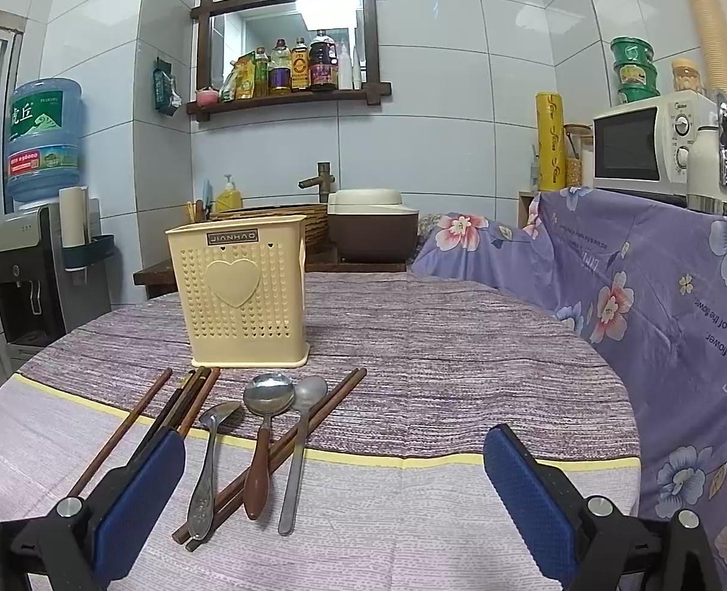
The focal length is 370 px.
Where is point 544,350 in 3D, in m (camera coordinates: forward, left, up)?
(0.400, -0.215, -0.061)

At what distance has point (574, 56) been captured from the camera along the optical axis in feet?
3.280

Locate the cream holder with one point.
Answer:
[242,295]

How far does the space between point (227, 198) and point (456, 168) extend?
849 mm

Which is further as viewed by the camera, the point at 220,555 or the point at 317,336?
the point at 317,336

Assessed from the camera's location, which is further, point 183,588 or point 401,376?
point 401,376

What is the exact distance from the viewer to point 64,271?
0.797m

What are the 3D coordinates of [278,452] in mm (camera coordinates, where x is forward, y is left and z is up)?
(246, 60, -113)

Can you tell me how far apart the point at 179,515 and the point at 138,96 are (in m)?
1.193

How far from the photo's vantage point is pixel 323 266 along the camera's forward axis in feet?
3.059

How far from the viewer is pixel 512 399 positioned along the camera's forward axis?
0.306m

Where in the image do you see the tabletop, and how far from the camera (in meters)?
[393, 567], 0.153 meters

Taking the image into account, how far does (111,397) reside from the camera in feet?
1.004

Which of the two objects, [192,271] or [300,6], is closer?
[192,271]

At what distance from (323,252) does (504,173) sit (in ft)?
2.560

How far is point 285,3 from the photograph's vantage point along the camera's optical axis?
1.122m

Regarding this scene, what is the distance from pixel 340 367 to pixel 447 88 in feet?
4.091

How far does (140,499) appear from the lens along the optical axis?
67 millimetres

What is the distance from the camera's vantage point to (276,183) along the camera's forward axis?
1328 mm
